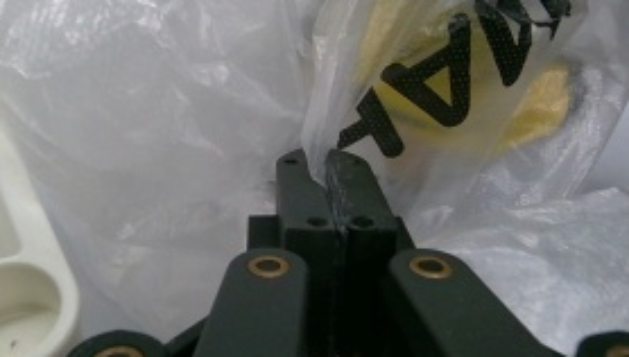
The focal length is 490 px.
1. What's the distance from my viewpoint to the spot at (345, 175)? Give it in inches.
I'd estimate 4.0 in.
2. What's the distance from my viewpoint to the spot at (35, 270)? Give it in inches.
I'd estimate 2.7 in.
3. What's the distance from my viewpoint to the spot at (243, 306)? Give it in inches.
I'd estimate 2.5 in.
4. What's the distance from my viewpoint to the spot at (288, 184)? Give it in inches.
I'd estimate 3.9 in.
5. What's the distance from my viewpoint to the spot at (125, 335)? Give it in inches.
I'd estimate 2.4 in.
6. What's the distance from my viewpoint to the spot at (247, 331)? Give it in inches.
I'd estimate 2.4 in.
